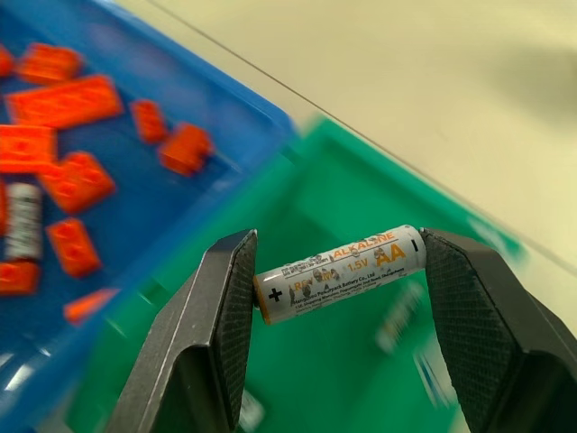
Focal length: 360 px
- What distance separates the surface at (105, 212) from the surface at (297, 173)? (Unit: centimeters)
- Approximately 12.4 centimetres.
- what depth is the surface at (219, 409) at
(Unit: centimeters)
- Approximately 6.5 centimetres.
- How far from the camera would you say the surface at (38, 315) is? (Unit: centimeters)
- Approximately 19.3 centimetres.
- How far do you reckon the surface at (53, 206) is from the surface at (38, 315)? (Unit: centimeters)
- Approximately 6.8 centimetres.
- Distance from camera: which is greater, the surface at (105, 212) or the surface at (344, 253)?
- The surface at (105, 212).
- For this image, determine the depth of the surface at (161, 125). (Unit: centimeters)
- Approximately 25.1 centimetres.
